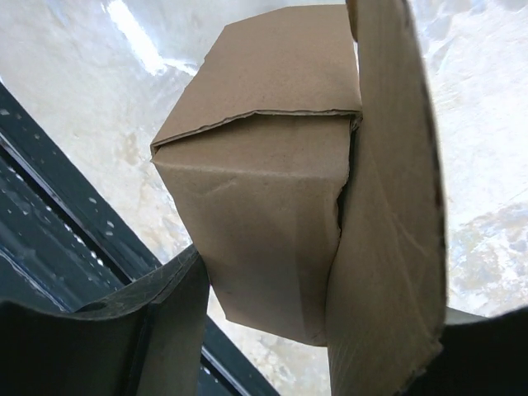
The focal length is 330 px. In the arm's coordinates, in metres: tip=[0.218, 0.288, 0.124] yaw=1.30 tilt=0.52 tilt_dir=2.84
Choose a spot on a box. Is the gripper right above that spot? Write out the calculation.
Box: pixel (256, 148)
Going straight down, the gripper lands at: (267, 242)
Gap right in the picture ~ -0.003 m
Gap up in the picture ~ 0.051 m
Picture right, in the arm's axes = (cos(yaw), sin(yaw)) = (cos(1.30), sin(1.30)) = (0.267, 0.964)
Picture up, in the arm's axes = (-sin(yaw), cos(yaw)) = (-0.964, 0.267)
Move = gap right * picture right + gap up * picture up = -0.003 * (0.267, 0.964) + 0.051 * (-0.964, 0.267) = (-0.050, 0.011) m
Goal = tip + move = (0.218, 0.288) + (-0.050, 0.011) = (0.168, 0.299) m
Length of the move = sqrt((-0.050)**2 + 0.011**2) = 0.051 m
Lined up (within 0.02 m)? 0.051 >= 0.02, so no
